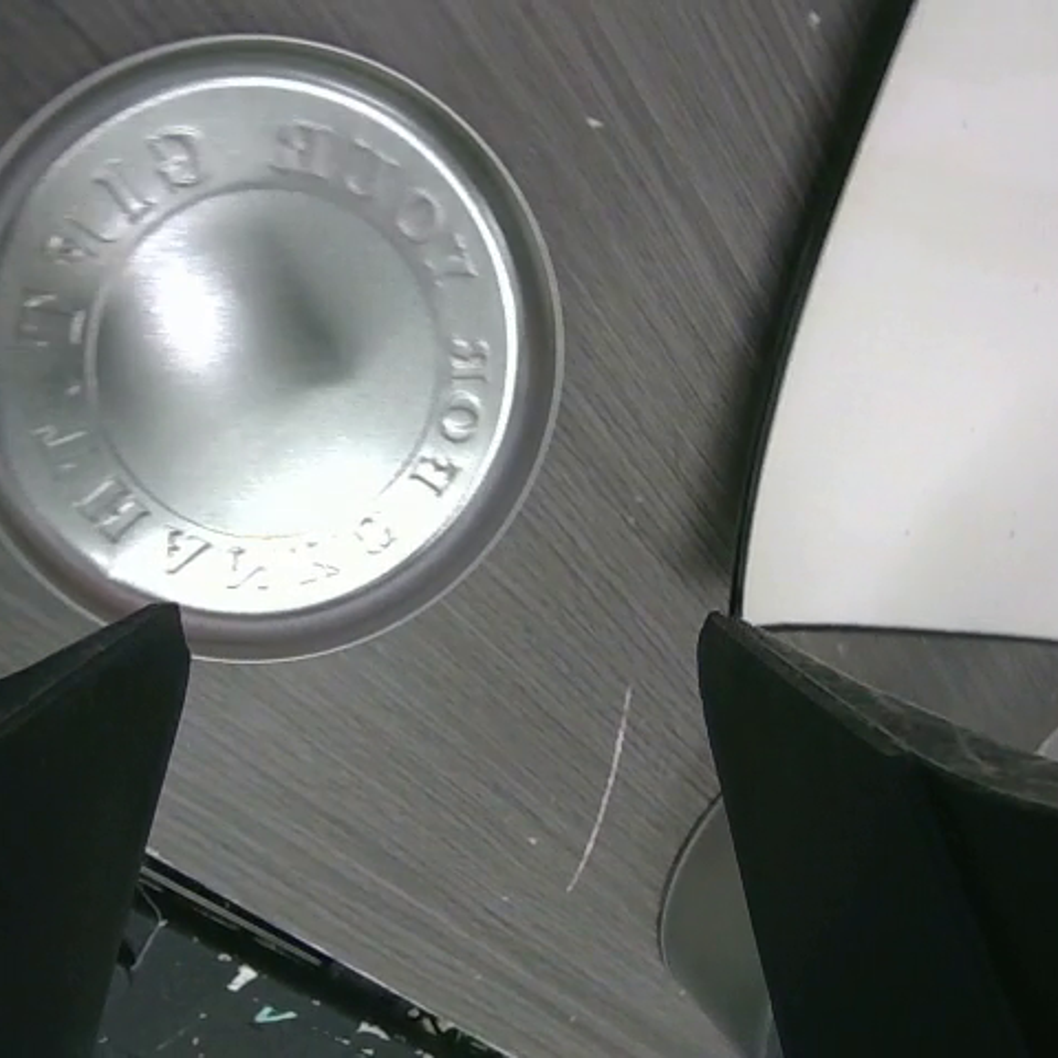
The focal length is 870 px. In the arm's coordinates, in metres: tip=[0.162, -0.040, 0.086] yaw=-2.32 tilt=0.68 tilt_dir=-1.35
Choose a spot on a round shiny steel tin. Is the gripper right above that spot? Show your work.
Round shiny steel tin: pixel (247, 318)
Where the gripper would land: (312, 504)
Offset right in the picture ~ -0.014 m
Offset up in the picture ~ 0.046 m
Picture right, in the arm's axes = (cos(yaw), sin(yaw)) = (cos(-2.32), sin(-2.32)) = (-0.681, -0.732)
Picture up, in the arm's axes = (-sin(yaw), cos(yaw)) = (0.732, -0.681)
Move = offset right * picture right + offset up * picture up = -0.014 * (-0.681, -0.732) + 0.046 * (0.732, -0.681) = (0.043, -0.021) m
Target = tip + move = (0.162, -0.040) + (0.043, -0.021) = (0.205, -0.061) m
Distance to move = sqrt(0.043**2 + (-0.021)**2) = 0.048 m
Lined up (within 0.02 m)? 0.048 >= 0.02, so no
